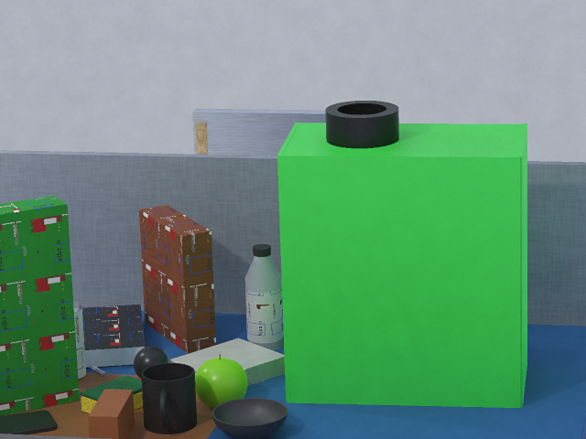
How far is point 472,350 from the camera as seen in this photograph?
3407 mm

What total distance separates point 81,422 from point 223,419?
225 mm

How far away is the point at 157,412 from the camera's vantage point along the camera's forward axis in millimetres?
3357

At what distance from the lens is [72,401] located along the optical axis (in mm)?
3505

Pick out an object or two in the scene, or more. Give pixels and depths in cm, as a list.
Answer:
- bottle (264, 300): 367.5 cm
- bowl (250, 417): 339.2 cm

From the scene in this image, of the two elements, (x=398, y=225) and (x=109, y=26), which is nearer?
(x=398, y=225)

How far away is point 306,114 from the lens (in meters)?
5.343

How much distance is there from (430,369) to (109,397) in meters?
0.494

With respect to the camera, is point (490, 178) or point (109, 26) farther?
point (109, 26)

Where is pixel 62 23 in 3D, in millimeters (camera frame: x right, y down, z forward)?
(-706, -602, 6837)

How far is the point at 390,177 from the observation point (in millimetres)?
3347

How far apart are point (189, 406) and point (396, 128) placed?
0.529 m

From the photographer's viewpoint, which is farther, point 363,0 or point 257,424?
point 363,0

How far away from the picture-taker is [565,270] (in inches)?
150.03

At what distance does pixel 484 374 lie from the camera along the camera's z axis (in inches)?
134.47

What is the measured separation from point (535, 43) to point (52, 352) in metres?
3.392

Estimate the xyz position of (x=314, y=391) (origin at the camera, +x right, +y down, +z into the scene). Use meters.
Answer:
(0.033, 0.268, 3.463)

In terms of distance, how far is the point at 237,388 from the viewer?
11.245 ft
